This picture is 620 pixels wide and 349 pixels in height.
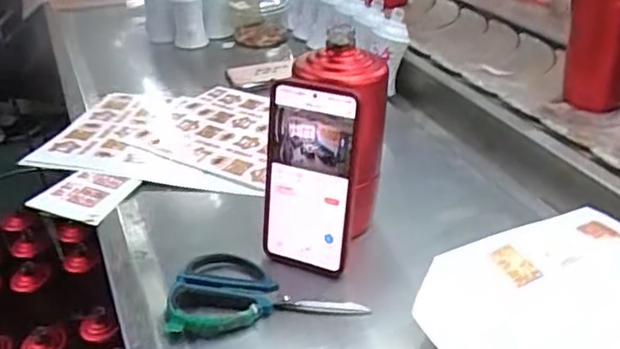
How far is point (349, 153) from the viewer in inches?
19.24

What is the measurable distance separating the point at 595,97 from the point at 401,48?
283mm

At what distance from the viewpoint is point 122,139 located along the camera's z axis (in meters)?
0.742

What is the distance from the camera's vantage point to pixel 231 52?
1.073 metres

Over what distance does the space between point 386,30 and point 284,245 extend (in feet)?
1.495

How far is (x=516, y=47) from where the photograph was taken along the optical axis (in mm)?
989

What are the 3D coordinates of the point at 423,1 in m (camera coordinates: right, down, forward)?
(0.233, -0.356, 1.215)

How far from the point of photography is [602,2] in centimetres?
68.0

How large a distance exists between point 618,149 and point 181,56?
27.66 inches

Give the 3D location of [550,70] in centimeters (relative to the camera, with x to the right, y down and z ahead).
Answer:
(36.8, -15.9, 90.3)

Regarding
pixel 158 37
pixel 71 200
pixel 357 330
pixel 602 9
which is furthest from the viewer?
pixel 158 37

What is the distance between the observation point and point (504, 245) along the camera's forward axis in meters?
0.511

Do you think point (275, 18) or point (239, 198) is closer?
point (239, 198)

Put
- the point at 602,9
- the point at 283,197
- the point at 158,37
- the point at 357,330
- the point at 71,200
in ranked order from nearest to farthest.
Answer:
the point at 357,330, the point at 283,197, the point at 71,200, the point at 602,9, the point at 158,37

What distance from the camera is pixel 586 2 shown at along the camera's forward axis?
2.287ft

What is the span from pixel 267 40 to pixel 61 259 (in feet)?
2.069

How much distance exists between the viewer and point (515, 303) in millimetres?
468

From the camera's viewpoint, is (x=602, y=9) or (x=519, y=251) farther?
(x=602, y=9)

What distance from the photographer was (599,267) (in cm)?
50.0

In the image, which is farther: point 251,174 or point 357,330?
point 251,174

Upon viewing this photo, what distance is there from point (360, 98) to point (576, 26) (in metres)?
0.403

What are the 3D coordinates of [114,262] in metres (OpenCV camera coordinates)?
(-0.180, 0.081, 0.546)

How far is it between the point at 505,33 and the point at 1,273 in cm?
105.8
